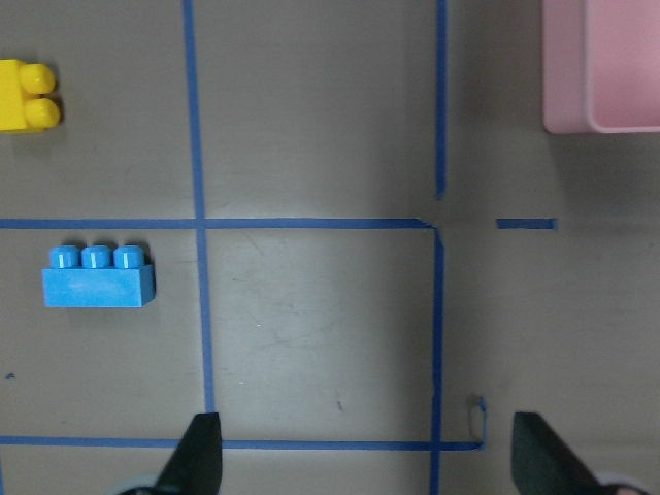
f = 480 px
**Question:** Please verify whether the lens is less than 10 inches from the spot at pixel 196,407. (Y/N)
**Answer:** N.

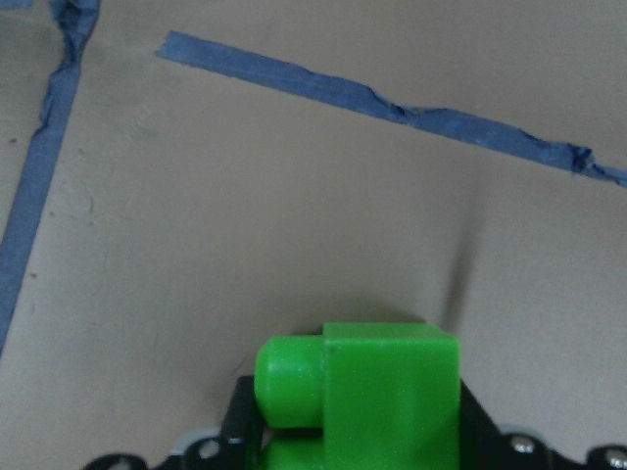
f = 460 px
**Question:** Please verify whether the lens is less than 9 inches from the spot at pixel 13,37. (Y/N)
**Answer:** Y.

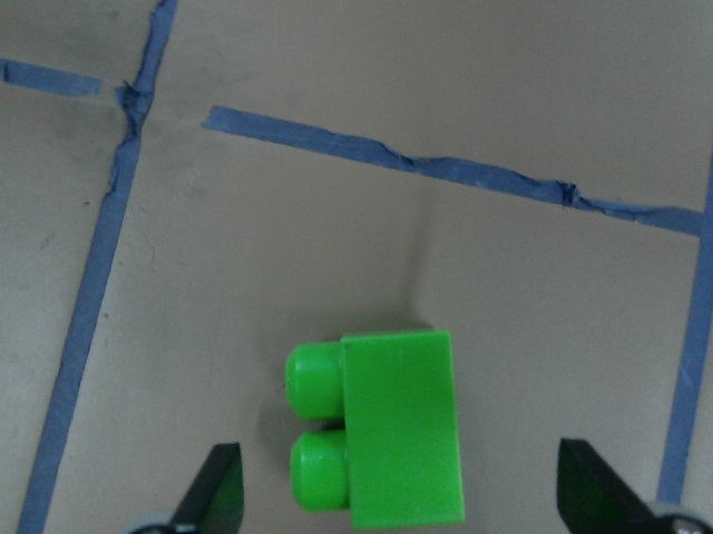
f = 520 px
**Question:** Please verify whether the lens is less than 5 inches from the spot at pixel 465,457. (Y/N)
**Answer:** N.

